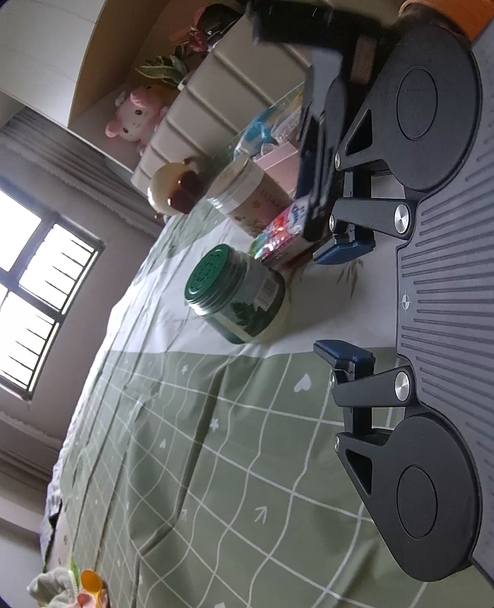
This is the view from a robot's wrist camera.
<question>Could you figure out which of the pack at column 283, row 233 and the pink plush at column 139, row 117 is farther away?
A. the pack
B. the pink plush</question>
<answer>B.</answer>
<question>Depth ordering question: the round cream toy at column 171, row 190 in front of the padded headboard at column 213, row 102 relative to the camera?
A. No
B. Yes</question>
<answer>A.</answer>
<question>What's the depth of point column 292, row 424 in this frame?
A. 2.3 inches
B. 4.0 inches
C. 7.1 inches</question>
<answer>C.</answer>
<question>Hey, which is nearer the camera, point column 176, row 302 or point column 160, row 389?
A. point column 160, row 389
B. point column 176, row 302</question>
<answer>A.</answer>
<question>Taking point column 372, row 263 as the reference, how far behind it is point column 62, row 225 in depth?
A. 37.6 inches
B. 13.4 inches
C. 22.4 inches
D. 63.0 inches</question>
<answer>D.</answer>
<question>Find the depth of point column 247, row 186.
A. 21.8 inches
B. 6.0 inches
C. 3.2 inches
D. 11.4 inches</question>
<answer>D.</answer>
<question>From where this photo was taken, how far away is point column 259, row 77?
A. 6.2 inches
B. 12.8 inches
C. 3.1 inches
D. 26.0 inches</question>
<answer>D.</answer>
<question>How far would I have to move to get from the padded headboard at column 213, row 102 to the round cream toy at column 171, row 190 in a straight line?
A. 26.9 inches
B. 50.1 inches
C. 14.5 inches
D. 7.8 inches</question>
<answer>C.</answer>
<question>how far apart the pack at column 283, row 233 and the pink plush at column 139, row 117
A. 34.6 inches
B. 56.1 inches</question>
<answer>B.</answer>
